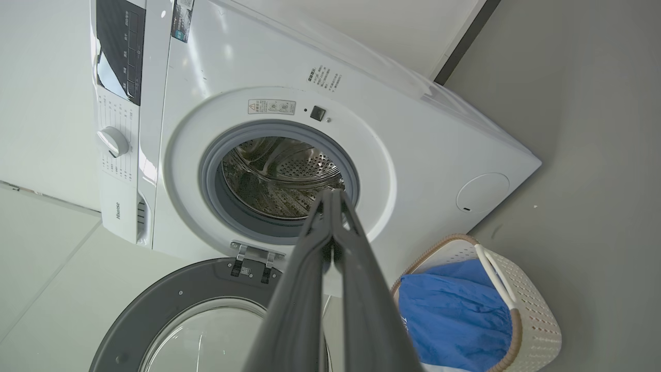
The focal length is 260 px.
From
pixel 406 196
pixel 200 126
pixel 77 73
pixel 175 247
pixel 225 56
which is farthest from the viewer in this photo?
pixel 77 73

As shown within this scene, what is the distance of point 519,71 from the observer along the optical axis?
665 mm

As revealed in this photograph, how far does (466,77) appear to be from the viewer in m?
0.872

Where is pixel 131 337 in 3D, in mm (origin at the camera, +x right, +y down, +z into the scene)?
(-382, 303, 478)

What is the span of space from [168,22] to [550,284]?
756mm

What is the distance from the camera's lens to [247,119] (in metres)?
0.453

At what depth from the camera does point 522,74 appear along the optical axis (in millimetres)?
656

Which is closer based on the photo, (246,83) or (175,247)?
(246,83)

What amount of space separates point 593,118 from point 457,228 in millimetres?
336

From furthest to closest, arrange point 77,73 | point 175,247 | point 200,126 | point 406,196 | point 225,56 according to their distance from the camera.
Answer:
point 77,73 > point 175,247 > point 406,196 > point 200,126 > point 225,56

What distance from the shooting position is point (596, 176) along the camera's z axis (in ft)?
1.414

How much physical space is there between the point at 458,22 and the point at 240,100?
2.761 ft

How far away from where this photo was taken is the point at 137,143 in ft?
1.535

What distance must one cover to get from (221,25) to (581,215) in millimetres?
666

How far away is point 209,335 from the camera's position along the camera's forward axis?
0.525 metres

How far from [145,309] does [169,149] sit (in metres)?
0.332

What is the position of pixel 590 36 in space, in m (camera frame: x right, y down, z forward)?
(0.561, -0.310, 0.510)

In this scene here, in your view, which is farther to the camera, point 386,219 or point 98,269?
point 98,269

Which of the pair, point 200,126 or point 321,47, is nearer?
point 321,47

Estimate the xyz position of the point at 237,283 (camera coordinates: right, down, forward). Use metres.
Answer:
(-0.213, 0.239, 0.597)

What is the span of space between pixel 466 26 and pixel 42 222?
6.383ft

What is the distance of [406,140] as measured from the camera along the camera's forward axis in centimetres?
45.8

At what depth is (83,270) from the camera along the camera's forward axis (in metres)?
1.022
